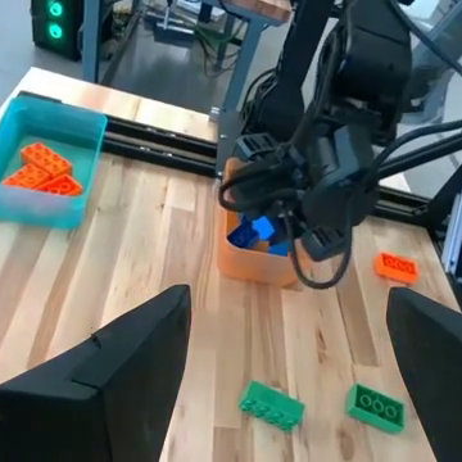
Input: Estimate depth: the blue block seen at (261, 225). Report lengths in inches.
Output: 17.5 in
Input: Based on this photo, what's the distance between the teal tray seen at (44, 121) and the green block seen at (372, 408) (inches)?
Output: 23.3 in
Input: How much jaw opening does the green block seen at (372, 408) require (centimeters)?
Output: 3.8 cm
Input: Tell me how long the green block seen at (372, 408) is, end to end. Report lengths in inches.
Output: 2.8 in
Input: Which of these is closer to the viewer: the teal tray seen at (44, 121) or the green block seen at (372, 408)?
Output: the green block
